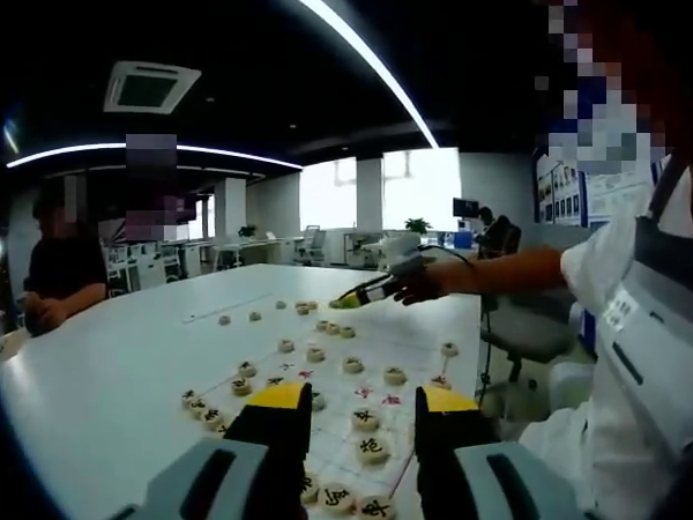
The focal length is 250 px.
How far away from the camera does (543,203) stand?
2.981 m

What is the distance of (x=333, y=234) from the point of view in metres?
5.394

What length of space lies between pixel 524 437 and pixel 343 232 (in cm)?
517.1

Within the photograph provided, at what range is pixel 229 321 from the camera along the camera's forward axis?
0.478 meters

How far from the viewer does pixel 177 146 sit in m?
3.070

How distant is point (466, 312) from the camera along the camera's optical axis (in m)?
0.494

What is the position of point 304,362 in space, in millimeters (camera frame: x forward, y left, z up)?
(330, 62, -148)

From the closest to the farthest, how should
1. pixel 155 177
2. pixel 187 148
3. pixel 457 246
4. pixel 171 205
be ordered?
pixel 457 246, pixel 171 205, pixel 187 148, pixel 155 177

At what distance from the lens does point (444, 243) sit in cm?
233.8

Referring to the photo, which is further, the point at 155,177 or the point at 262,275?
the point at 155,177

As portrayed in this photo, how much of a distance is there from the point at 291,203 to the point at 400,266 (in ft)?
20.327

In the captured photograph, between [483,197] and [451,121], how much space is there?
4.990 feet

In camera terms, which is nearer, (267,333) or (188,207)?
(267,333)

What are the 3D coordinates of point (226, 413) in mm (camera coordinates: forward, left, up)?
(207, 135, -167)

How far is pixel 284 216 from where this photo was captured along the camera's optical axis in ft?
20.908

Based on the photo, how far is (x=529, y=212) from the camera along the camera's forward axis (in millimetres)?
3478

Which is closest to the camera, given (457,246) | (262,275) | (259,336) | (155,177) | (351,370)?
(351,370)

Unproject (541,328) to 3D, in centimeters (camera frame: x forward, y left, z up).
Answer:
(75.7, -82.2, -28.0)

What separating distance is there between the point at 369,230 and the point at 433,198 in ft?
5.014

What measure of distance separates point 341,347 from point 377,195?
4.925 metres

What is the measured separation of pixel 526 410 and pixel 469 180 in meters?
4.250

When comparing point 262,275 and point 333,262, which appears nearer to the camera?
point 262,275

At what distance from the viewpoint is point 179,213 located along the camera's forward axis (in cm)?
265.3
